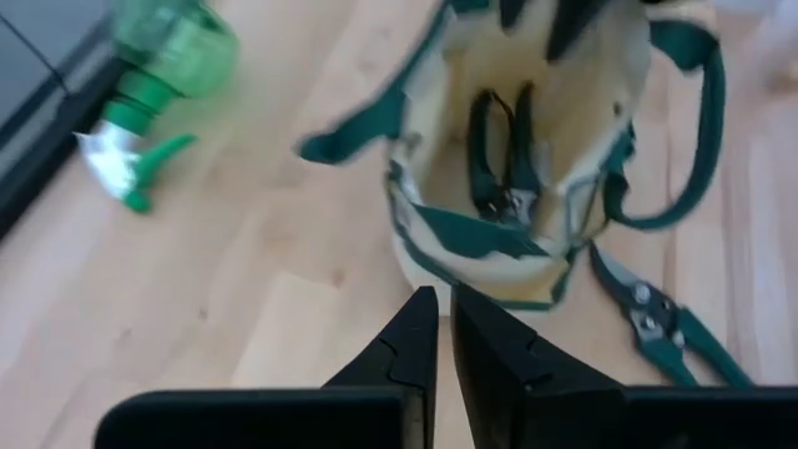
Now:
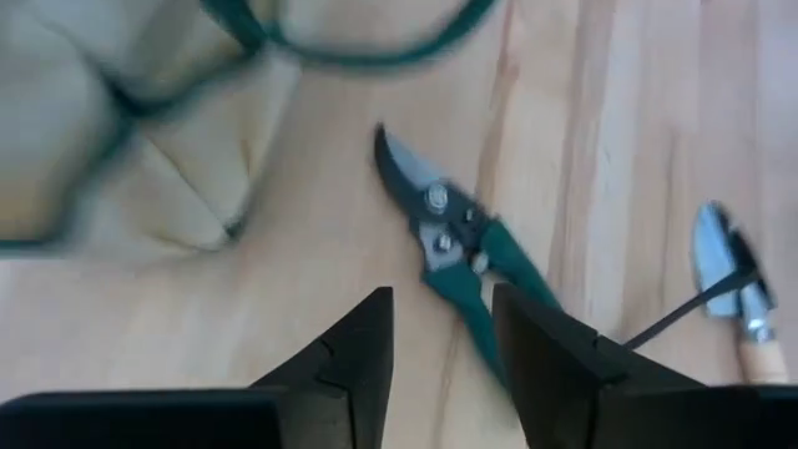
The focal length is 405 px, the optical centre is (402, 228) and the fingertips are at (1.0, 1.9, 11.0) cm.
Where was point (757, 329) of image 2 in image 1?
out of view
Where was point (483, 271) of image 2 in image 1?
[682, 345]
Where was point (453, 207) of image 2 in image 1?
[654, 300]
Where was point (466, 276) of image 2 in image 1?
[670, 347]
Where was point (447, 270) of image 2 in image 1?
[654, 342]
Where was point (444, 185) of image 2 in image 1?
[645, 284]
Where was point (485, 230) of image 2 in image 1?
[677, 315]
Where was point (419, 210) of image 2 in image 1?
[630, 300]
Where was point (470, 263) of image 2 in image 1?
[671, 338]
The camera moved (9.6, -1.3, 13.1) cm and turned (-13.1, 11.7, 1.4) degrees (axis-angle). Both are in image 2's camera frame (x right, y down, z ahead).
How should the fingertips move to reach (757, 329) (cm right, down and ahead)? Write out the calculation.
Same point in image 1: out of view, so can't triangulate
Estimated depth ≈ 22.2 cm
Right of the camera ≈ 19.7 cm
Down from the camera ≈ 5.6 cm
From the fingertips = (right, down, depth) − fingertips = (19.7, 5.6, 22.2) − (1.0, 1.9, 11.0) = (18.7, 3.7, 11.2) cm
Between the fingers? no
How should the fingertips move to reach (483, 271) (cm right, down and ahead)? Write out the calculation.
Same point in image 1: (682, 345)
Lens distortion: small
With the camera's turn undone = (682, 345) rotated by (13.1, -11.7, -1.4) degrees = (568, 237)
Shift in x = 568 − 483 = 85 px
Pixels from centre = 568 − 402 = 166 px
Depth = (focal length × move right − pixels from centre × move ahead) ÷ shift = (405 × 9.6 − 166 × 13.1) ÷ 85 = (3888 − 2174.6) ÷ 85 = 1713.4 ÷ 85 = 20.2 cm
Right of the camera = (x − centre x) × depth ÷ focal length = (483 − 402) × 20.2 ÷ 405 = 4.0 cm
Down from the camera = (y − centre y) × depth ÷ focal length = (271 − 228) × 20.2 ÷ 405 = 2.1 cm
From the fingertips = (right, down, depth) − fingertips = (4.0, 2.1, 20.2) − (1.0, 1.9, 11.0) = (3.0, 0.2, 9.2) cm
Between the fingers? no
